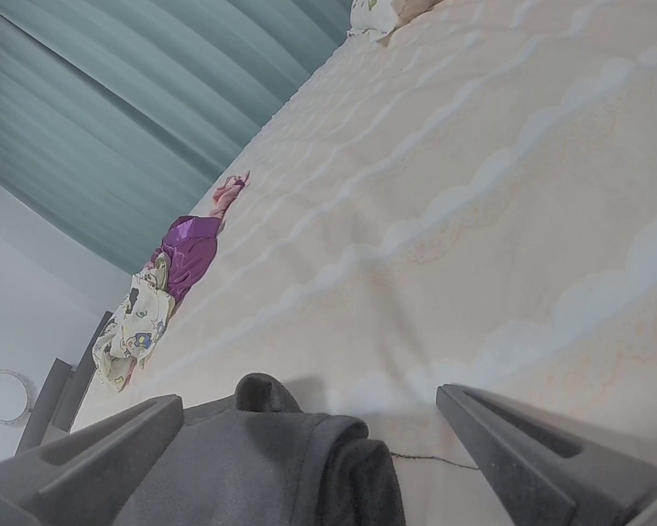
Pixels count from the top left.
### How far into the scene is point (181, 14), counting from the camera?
98.8 cm

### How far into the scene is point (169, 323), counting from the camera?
41.0 cm

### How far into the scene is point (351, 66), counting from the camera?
47.7 cm

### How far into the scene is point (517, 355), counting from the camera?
7.5 cm

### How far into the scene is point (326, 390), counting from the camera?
12.1 cm

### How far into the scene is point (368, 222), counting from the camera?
16.9 cm

